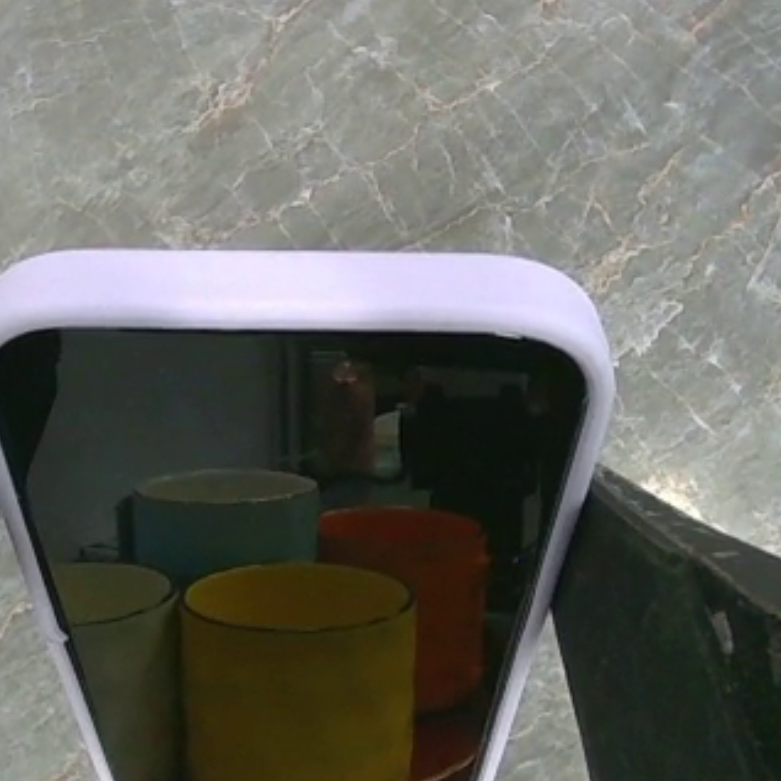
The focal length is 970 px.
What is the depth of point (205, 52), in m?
0.311
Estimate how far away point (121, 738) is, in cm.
17.1
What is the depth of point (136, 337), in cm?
10.4
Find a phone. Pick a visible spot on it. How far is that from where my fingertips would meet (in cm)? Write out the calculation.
Where the fingertips would meet: pixel (263, 473), depth: about 14.9 cm
Phone: pixel (286, 546), depth: about 12.9 cm
Ahead = object depth - fingertip depth = 12.9 - 14.9 = -2.0 cm
Right of the fingertips: about 0.3 cm
Down from the fingertips: about 0.7 cm
Straight-line distance = sqrt(ahead^2 + right^2 + down^2) = sqrt((-2.0)^2 + 0.3^2 + 0.7^2) = 2.1 cm
